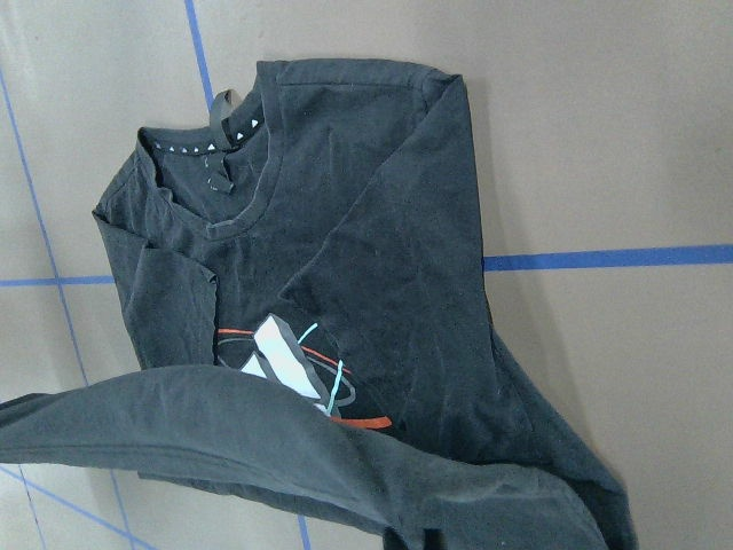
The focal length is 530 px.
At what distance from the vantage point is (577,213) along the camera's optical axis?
29.9cm

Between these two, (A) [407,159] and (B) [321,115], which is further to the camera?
(B) [321,115]

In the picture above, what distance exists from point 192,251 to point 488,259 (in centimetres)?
29.9

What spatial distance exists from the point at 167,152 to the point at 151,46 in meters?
0.096

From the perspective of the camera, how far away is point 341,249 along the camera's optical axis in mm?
397

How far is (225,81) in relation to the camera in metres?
0.440

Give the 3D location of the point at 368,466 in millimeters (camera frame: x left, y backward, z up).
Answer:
(0, -226, -82)

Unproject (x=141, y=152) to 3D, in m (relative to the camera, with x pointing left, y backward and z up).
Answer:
(0.219, -0.512, 0.116)

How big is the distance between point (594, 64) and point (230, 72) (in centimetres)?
28.4

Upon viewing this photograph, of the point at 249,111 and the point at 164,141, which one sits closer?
the point at 249,111

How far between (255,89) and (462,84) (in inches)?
6.99

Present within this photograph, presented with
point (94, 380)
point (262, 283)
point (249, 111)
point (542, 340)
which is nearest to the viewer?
point (542, 340)

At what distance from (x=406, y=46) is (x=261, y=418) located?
242 millimetres

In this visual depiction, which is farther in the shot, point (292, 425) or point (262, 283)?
point (262, 283)

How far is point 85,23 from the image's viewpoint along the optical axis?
53.5 centimetres

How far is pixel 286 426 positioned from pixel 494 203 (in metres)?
0.182

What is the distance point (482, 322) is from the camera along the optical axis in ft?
1.122

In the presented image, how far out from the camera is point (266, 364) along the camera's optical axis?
489mm

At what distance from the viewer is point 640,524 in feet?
1.054

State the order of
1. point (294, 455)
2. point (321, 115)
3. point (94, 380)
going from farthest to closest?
point (94, 380) → point (321, 115) → point (294, 455)

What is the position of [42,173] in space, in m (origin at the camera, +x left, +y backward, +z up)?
(0.408, -0.663, 0.125)

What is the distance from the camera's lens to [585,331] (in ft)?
1.026

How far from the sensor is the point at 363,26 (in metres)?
0.352
